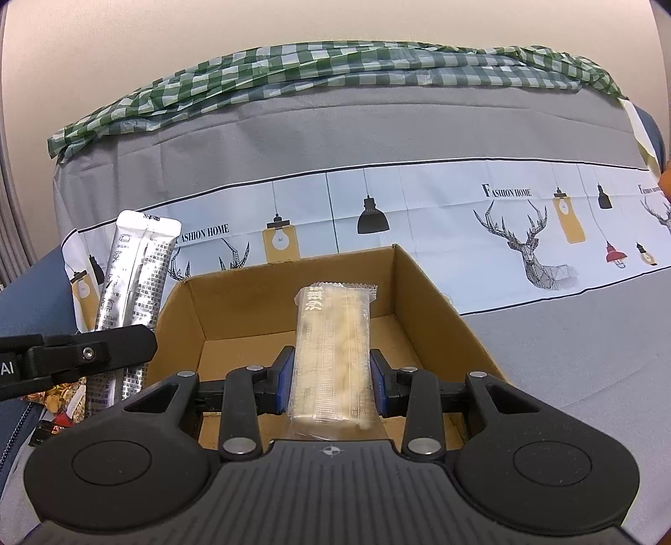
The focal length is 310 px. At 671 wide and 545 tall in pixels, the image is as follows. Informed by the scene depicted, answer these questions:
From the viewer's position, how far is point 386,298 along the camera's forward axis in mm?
405

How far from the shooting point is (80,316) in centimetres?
43.9

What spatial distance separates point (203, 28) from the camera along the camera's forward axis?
533 millimetres

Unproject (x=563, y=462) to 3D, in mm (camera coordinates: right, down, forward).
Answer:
(46, 36, 42)

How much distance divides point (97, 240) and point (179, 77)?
414 mm

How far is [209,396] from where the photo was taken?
0.084 meters

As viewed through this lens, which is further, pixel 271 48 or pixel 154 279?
pixel 271 48

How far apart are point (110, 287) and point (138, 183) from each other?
510 millimetres

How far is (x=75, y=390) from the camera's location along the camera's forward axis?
30.8 centimetres

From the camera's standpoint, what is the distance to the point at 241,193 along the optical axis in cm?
53.3

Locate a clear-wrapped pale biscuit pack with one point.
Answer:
(333,348)

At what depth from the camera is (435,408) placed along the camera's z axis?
72 mm

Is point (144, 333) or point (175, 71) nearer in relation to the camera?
point (144, 333)

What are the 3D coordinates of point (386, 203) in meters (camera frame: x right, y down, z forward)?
(0.098, -0.141, 0.545)

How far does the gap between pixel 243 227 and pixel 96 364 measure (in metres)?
0.469

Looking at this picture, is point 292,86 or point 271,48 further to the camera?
point 271,48

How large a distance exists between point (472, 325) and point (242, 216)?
0.422m

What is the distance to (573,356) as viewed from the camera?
0.317m
